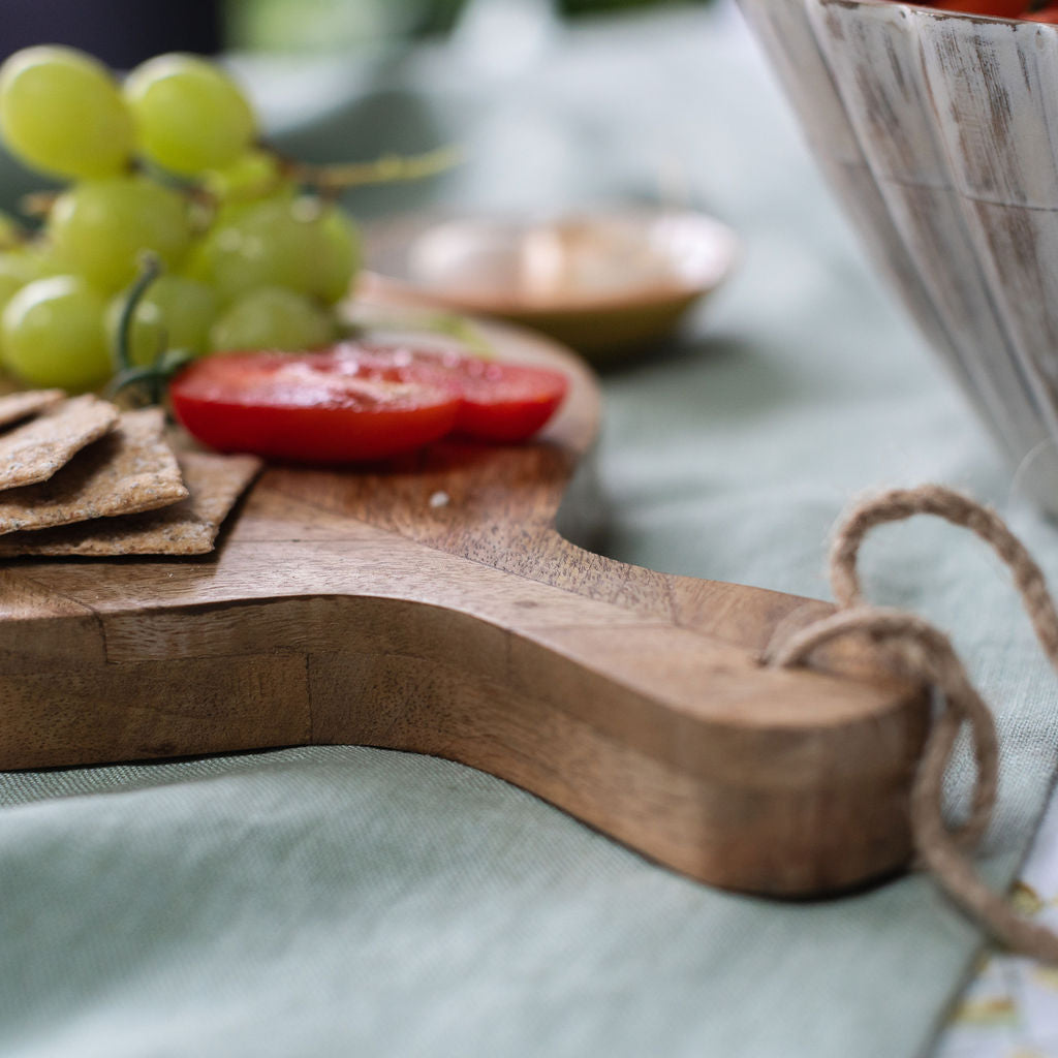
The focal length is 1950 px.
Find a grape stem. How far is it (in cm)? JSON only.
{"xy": [371, 170], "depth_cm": 35.5}
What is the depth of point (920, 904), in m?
0.235
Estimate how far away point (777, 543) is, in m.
0.309
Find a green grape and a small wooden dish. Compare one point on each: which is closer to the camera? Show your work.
Green grape: at (118, 228), depth ≈ 33.3 cm
Small wooden dish: at (562, 271), depth ≈ 42.2 cm
Comparison: 33.3 < 42.2
Answer: green grape
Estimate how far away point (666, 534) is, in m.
0.319
